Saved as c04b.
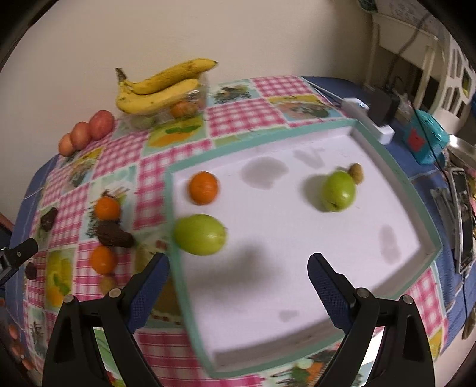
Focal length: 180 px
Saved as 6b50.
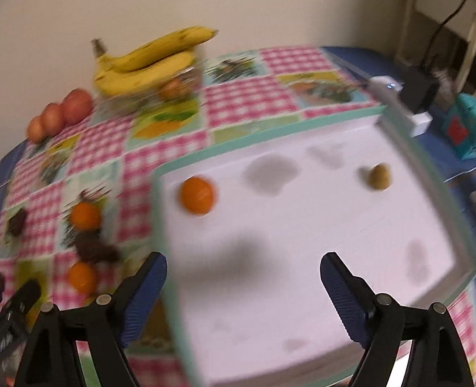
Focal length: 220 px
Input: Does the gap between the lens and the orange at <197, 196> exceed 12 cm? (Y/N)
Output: Y
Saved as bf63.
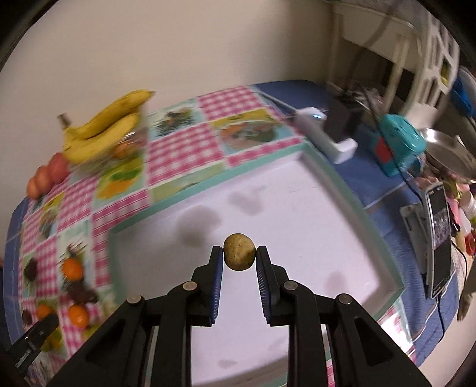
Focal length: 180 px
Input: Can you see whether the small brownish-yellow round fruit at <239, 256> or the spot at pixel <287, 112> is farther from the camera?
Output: The spot at pixel <287, 112> is further.
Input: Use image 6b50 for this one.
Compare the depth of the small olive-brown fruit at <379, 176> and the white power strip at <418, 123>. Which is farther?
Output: Probably the white power strip.
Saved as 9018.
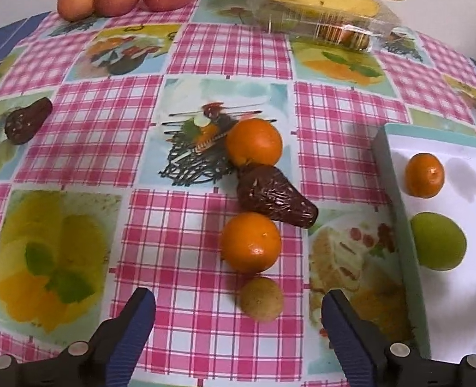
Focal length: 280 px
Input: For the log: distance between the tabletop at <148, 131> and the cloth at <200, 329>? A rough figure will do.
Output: My estimate is 16 cm.
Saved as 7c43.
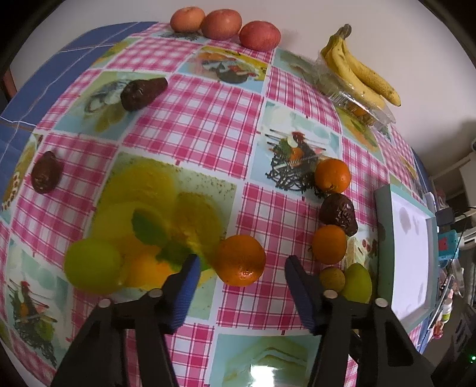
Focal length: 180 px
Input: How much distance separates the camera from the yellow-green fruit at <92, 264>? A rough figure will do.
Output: Estimated at 8 cm.
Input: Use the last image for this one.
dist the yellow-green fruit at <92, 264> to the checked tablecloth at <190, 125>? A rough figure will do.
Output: Around 15 cm, point to point.
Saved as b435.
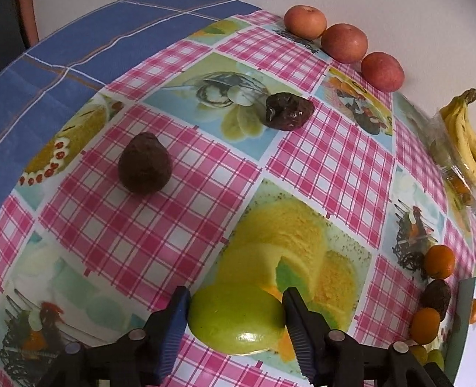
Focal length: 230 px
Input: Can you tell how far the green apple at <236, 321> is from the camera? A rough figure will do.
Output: Somewhere near 9 cm.
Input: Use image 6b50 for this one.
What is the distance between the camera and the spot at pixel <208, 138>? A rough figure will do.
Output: The depth is 26 cm.
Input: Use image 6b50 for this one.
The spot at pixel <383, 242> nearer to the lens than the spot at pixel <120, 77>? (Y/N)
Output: Y
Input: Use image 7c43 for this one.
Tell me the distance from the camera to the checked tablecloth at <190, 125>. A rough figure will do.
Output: Its depth is about 16 cm.
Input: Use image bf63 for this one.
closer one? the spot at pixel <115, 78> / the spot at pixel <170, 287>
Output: Going with the spot at pixel <170, 287>.
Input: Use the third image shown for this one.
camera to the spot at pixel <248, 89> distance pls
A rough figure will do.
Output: That's 38 cm.
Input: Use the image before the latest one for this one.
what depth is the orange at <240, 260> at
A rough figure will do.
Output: Depth: 11 cm.
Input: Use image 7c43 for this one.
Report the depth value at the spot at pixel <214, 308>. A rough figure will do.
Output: Roughly 13 cm.
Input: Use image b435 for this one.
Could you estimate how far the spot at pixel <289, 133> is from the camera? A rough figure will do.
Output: Around 20 cm.
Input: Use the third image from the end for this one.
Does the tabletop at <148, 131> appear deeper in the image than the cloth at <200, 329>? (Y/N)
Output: Y
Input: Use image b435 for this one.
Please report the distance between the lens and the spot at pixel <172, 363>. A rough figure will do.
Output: About 7 cm from the camera.
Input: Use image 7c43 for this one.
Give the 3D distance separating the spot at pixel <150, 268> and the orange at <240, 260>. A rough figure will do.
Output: I'd say 7 cm.
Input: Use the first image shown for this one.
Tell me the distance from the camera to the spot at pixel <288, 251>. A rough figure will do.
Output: Roughly 17 cm.
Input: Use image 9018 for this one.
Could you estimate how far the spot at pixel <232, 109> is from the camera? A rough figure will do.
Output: Approximately 24 cm.
